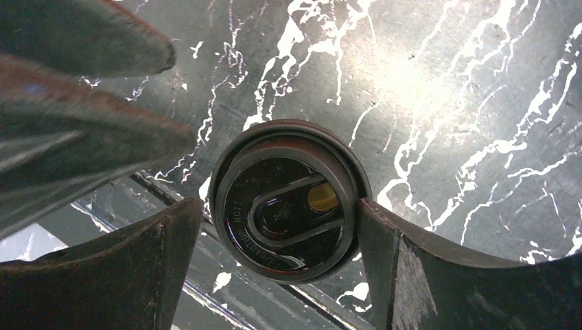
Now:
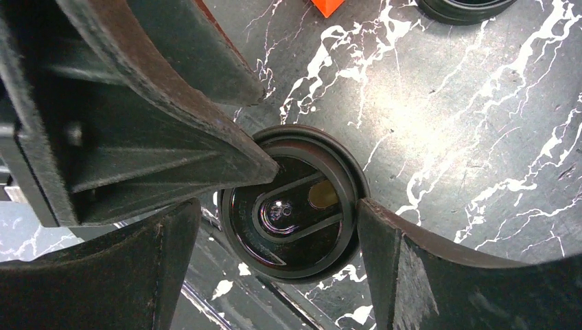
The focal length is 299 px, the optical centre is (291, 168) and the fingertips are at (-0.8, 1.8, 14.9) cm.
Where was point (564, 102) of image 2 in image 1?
[551, 53]
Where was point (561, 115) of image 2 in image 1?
[548, 67]
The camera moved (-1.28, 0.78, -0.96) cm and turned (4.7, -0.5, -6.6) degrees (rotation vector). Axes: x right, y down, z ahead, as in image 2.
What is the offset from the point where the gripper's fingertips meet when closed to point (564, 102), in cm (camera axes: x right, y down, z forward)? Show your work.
Same point in image 1: (551, 53)
Lens distortion: small
With the camera's turn undone = (551, 53) rotated by (-4.7, 0.5, 6.6) degrees = (559, 109)
Shift in y = 109 - 102 = 7 px, too small to triangulate
Depth ≈ 22.9 cm
Right of the camera ≈ 21.2 cm
Down from the camera ≈ -5.1 cm
From the fingertips = (right, down, depth) - fingertips = (21.2, -5.1, 22.9) - (-0.8, 1.8, 14.9) = (22.0, -6.9, 8.0) cm
Is that point where the fingertips would close? no
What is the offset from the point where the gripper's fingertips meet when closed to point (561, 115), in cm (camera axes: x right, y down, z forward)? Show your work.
Same point in image 1: (548, 67)
Lens distortion: small
With the camera's turn undone = (548, 67) rotated by (-4.7, 0.5, 6.6) degrees = (556, 123)
Shift in y = 123 - 115 = 8 px, too small to triangulate
Depth ≈ 23.0 cm
Right of the camera ≈ 21.1 cm
Down from the camera ≈ -4.1 cm
From the fingertips = (right, down, depth) - fingertips = (21.1, -4.1, 23.0) - (-0.8, 1.8, 14.9) = (21.9, -5.9, 8.1) cm
Is that point where the fingertips would close? no
